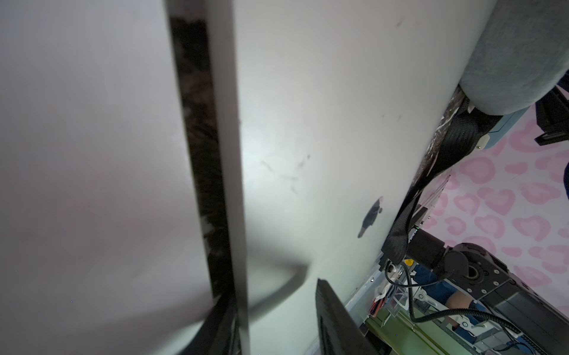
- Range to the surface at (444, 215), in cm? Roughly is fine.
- roughly 65 centimetres
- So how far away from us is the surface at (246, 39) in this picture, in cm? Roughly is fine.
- roughly 4 centimetres
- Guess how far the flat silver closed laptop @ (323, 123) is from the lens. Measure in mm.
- roughly 60 millimetres
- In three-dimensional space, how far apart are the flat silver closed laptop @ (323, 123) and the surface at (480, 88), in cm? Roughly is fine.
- roughly 24 centimetres
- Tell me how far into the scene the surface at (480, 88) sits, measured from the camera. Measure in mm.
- roughly 198 millimetres
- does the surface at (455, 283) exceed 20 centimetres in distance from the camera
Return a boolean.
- true
